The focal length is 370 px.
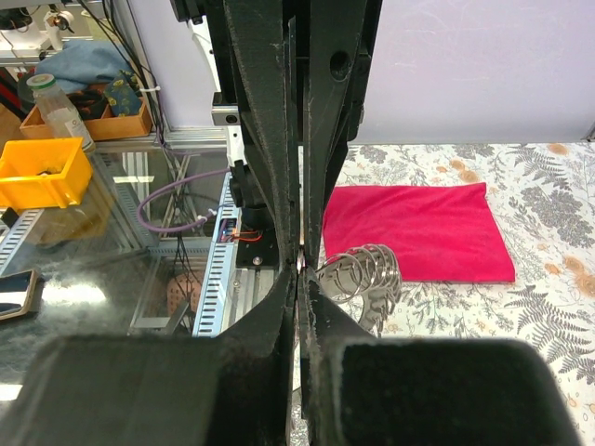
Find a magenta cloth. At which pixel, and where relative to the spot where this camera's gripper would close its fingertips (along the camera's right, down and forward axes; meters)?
(418, 230), offset (0.199, -0.012, 0.462)

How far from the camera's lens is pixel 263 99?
0.440 ft

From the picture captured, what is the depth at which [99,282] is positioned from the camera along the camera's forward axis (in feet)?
1.882

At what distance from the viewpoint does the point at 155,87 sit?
0.760 meters

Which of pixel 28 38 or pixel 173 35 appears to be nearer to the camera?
pixel 173 35

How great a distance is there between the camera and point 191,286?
1.860ft

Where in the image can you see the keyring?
(366, 267)

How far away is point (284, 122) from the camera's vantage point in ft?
0.448

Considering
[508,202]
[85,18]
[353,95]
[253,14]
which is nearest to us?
[253,14]

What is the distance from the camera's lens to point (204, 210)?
0.683 m

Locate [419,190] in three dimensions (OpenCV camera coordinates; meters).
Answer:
(0.223, -0.068, 0.682)

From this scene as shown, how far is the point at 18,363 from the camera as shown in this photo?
0.488m

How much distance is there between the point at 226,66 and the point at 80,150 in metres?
0.650

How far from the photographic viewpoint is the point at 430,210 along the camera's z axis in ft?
2.122

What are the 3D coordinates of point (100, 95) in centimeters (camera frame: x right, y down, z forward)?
(-46.1, -30.5, 83.2)

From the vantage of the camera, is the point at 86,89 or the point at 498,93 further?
the point at 86,89

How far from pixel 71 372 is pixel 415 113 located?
34.75 inches

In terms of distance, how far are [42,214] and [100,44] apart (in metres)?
0.504

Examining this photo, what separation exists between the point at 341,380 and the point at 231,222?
2.089 feet
